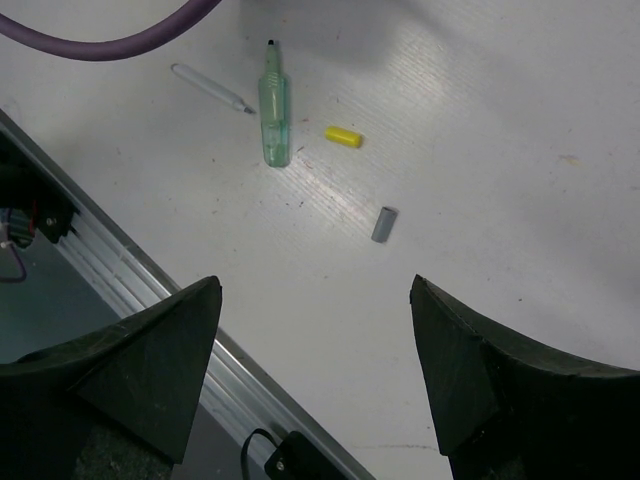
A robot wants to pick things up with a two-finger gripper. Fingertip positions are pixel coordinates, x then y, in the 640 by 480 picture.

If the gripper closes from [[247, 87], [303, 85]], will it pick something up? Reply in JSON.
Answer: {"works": true}

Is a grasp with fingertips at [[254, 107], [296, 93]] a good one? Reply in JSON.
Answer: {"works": true}

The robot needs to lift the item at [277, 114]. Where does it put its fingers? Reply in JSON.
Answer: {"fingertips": [[254, 107], [296, 102]]}

